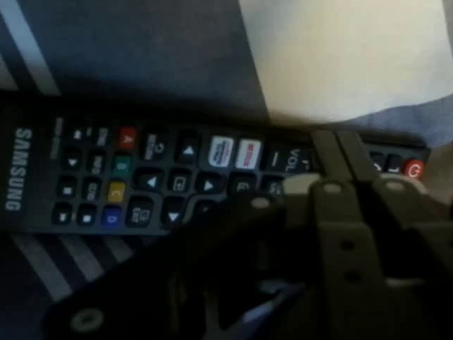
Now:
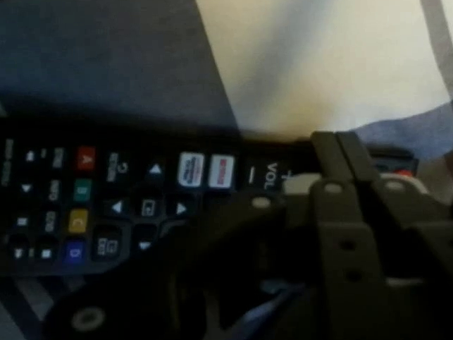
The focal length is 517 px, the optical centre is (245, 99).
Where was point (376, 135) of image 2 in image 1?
[393, 121]
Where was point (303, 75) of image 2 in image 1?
[328, 59]
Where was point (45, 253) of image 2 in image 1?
[86, 218]
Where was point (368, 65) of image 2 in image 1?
[388, 53]
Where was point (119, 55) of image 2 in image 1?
[162, 34]
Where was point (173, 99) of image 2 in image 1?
[209, 77]
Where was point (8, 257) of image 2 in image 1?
[53, 220]
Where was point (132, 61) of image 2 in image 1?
[174, 40]
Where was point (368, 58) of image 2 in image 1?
[389, 46]
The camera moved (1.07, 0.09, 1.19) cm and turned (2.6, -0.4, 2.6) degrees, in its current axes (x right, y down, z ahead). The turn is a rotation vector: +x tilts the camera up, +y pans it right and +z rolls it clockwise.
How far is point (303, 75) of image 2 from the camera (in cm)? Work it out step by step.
Match in image 1: (328, 59)
Lens distortion: small
With the camera's turn undone = (328, 59) rotated by (-2.6, 0.4, -2.6) degrees = (330, 79)
Parallax in x = 330 - 303 = 27 px
Pixels from centre = 330 - 245 = 85 px
Depth = (focal length * move right - pixels from centre * move ahead) / parallax = (517 * 1.07 - 85 * 1.19) / 27 = (553.19 - 101.15) / 27 = 452.04 / 27 = 16.7 cm
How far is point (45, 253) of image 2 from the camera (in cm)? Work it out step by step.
Match in image 1: (86, 218)
Lens distortion: small
With the camera's turn undone = (86, 218) rotated by (-2.6, 0.4, -2.6) degrees = (94, 250)
Parallax in x = 94 - 45 = 49 px
Pixels from centre = 94 - 245 = -151 px
Depth = (focal length * move right - pixels from centre * move ahead) / parallax = (517 * 1.07 - (-151) * 1.19) / 49 = (553.19 - (-179.69)) / 49 = 732.88 / 49 = 15.0 cm
